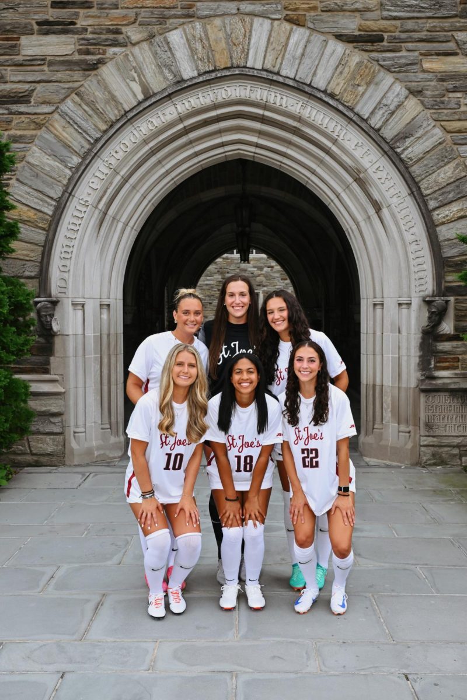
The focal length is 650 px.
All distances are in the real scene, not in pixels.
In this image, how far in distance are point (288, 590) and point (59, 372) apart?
3.44 meters

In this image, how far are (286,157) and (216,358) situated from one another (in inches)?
141

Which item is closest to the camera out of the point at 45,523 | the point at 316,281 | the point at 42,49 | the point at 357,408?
the point at 45,523

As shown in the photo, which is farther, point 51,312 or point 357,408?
point 357,408

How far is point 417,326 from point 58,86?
12.8 feet

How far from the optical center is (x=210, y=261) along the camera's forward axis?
18047mm

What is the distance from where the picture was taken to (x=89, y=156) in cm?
593

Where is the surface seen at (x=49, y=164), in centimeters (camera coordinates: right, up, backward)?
(-166, 168, -589)

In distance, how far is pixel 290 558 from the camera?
12.3ft

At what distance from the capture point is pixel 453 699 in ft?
7.68

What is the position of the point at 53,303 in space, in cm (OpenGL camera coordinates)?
(-162, 42, -589)

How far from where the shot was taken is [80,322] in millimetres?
6094

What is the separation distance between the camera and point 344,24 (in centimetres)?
582

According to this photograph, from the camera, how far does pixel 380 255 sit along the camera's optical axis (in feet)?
20.2

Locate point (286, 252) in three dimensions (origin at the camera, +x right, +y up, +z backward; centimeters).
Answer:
(135, 245, -1647)

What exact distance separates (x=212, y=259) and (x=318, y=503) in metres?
15.5

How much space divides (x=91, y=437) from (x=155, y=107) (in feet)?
10.2

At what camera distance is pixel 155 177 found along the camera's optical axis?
6316 mm

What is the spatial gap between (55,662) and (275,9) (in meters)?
5.47

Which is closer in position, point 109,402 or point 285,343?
point 285,343

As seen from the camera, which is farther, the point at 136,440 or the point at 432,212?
the point at 432,212

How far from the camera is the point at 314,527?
10.1 ft

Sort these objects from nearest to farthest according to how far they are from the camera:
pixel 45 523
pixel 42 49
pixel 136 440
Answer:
pixel 136 440 < pixel 45 523 < pixel 42 49
